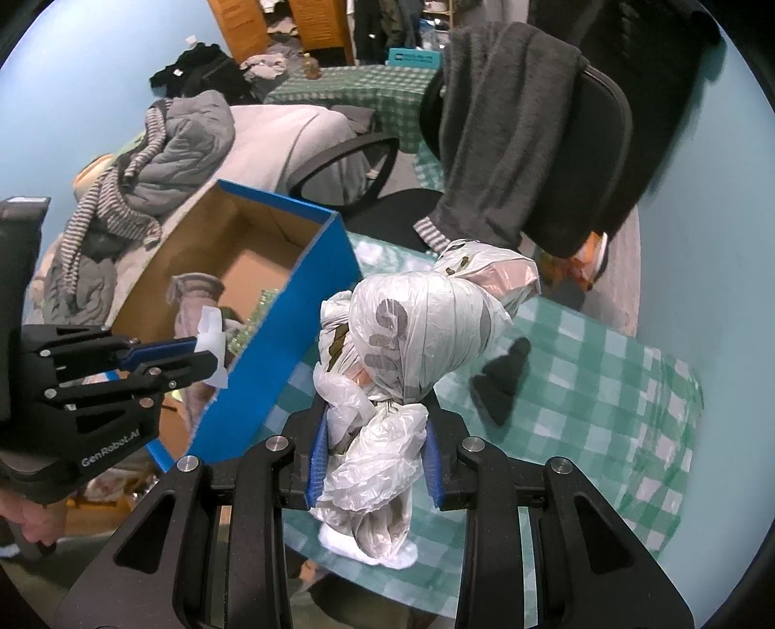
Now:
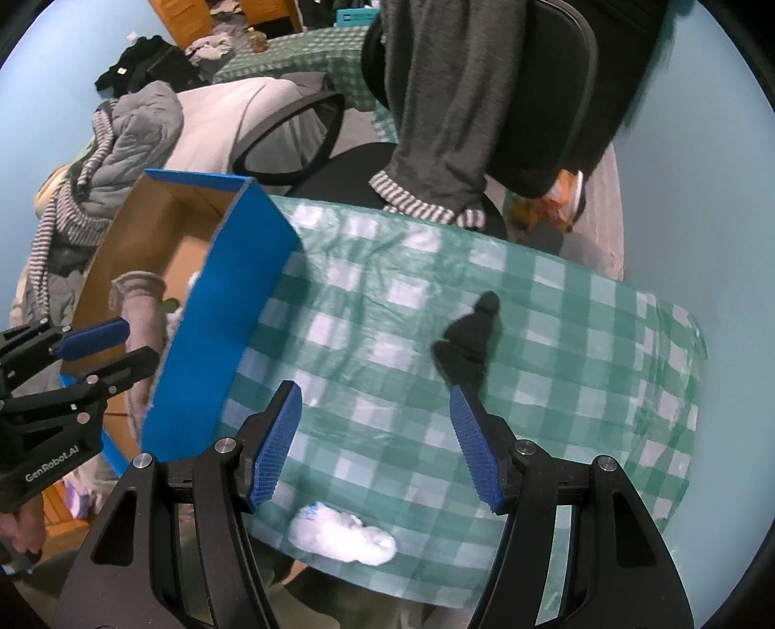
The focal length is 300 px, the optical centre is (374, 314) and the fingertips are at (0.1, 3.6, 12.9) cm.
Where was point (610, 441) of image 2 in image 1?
[611, 474]
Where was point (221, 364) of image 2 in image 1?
[277, 373]
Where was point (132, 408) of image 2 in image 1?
[188, 402]
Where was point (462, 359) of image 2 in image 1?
[497, 391]
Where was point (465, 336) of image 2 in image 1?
[500, 373]
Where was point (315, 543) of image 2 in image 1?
[344, 544]
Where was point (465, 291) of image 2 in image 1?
[501, 336]
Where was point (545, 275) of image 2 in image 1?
[567, 327]
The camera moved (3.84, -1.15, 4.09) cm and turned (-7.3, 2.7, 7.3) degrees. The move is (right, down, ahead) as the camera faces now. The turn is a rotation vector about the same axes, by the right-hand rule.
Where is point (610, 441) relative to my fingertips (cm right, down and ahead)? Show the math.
Same point in image 1: (611, 474)
Lens distortion: too large to triangulate
Estimated depth ≈ 21.0 cm
Right of the camera ≈ 23.6 cm
Down from the camera ≈ 12.7 cm
From the fingertips = (right, down, depth) - fingertips = (23.6, 12.7, 21.0) - (0.1, 3.6, 12.9) = (23.5, 9.1, 8.1) cm
Between the fingers? no
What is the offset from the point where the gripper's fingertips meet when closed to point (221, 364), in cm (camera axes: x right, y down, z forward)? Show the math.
Same point in image 1: (277, 373)
Lens distortion: too large to triangulate
Estimated depth ≈ 26.1 cm
Right of the camera ≈ -14.9 cm
Down from the camera ≈ 4.9 cm
From the fingertips = (right, down, depth) - fingertips = (-14.9, 4.9, 26.1) - (0.1, 3.6, 12.9) = (-15.0, 1.3, 13.2) cm
Between the fingers? no
